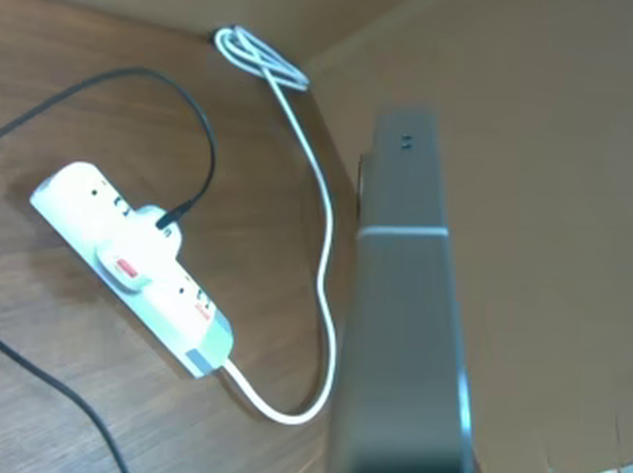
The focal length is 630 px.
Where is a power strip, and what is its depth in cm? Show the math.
Position in the image: (127, 250)
Edges: (62, 169), (231, 350)
Size in pixels = sqrt((231 - 62)^2 + (350 - 169)^2) = 248 px
True size: about 20.6 cm
Depth = focal length * true size / size in pixels = 630 * 20.6 / 248 = 52.3 cm
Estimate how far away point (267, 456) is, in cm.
60.5
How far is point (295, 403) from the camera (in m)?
0.674
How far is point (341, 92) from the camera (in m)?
0.984
